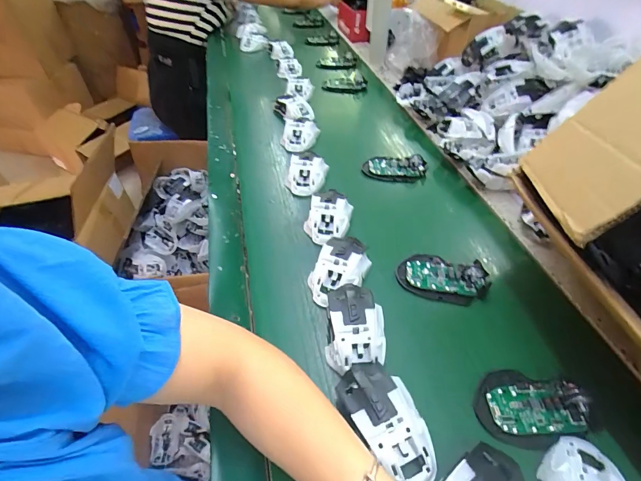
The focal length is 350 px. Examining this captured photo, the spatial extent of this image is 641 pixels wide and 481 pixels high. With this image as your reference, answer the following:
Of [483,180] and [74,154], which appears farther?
[74,154]

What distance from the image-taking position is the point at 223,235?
547mm

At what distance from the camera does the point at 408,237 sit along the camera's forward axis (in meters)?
0.819

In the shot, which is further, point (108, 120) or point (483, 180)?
point (108, 120)

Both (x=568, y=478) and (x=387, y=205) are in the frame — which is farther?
(x=387, y=205)

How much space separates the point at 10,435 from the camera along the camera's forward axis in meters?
0.163

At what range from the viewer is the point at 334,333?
38.9 centimetres

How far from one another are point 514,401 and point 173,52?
4.333ft

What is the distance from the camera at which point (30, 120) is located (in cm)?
175.7

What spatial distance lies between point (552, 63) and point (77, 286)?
0.806m

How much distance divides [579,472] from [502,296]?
0.223 metres

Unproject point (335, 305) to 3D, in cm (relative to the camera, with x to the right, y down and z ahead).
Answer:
(1.7, 7.6, 41.1)

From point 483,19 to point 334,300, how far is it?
0.795m

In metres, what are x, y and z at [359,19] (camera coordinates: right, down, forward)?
(0.127, -0.718, 1.153)

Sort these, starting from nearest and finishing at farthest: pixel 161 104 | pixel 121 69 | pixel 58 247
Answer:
pixel 58 247, pixel 161 104, pixel 121 69

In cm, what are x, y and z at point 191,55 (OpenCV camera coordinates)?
(-42.0, -60.1, 116.0)

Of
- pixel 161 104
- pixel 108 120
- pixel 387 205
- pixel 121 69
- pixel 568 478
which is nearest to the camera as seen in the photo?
pixel 568 478

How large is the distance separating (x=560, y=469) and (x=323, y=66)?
1005 millimetres

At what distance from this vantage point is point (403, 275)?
48.6 cm

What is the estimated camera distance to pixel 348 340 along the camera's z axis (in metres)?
0.384

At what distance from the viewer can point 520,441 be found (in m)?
0.337

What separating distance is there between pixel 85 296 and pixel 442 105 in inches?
28.39

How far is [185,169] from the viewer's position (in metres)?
1.066
